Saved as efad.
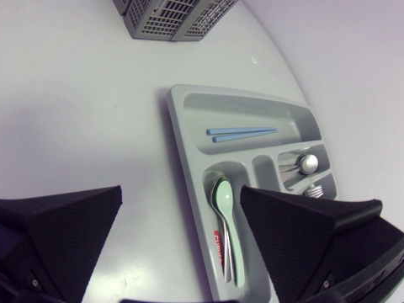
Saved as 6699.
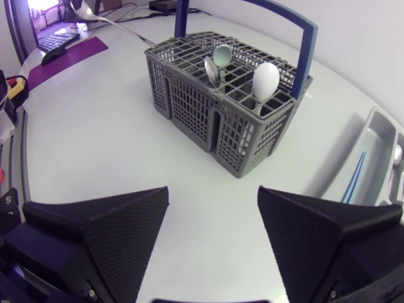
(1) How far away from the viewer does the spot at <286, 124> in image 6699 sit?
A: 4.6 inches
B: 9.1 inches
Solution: B
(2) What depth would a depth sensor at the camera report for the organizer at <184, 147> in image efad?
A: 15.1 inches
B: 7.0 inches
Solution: B
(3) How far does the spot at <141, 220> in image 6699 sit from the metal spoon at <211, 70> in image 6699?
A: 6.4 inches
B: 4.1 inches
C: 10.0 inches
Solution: A
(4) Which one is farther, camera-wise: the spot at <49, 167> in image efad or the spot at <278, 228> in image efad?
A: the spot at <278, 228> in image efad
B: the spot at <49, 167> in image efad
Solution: B
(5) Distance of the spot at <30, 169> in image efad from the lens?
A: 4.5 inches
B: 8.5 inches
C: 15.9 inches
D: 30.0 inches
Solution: A
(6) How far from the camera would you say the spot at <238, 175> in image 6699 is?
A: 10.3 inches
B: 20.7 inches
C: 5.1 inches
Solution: A
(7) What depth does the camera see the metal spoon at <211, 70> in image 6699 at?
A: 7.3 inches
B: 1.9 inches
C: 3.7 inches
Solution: A
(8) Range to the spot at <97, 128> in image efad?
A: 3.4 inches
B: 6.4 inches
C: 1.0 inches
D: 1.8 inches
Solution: B
